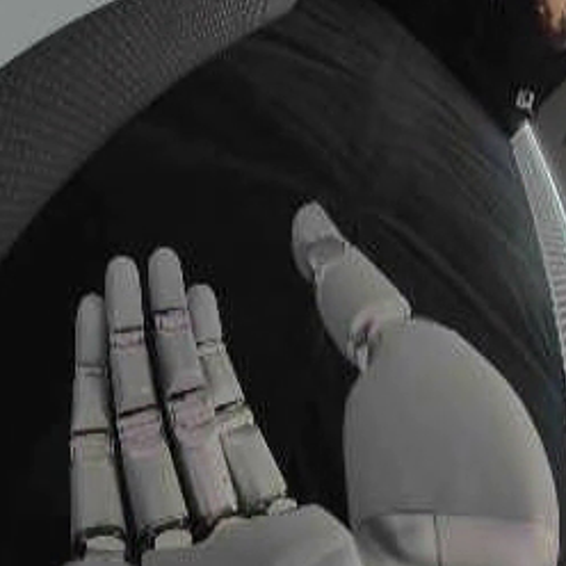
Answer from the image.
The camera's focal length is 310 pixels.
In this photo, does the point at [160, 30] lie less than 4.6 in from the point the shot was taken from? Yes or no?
no
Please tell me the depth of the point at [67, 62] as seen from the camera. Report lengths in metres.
0.172 m
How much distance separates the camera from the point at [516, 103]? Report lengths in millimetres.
2211 mm
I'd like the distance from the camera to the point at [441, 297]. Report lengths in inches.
35.3 in
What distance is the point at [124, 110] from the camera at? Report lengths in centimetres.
27.5 cm
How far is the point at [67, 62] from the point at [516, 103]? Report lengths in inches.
131.6 in
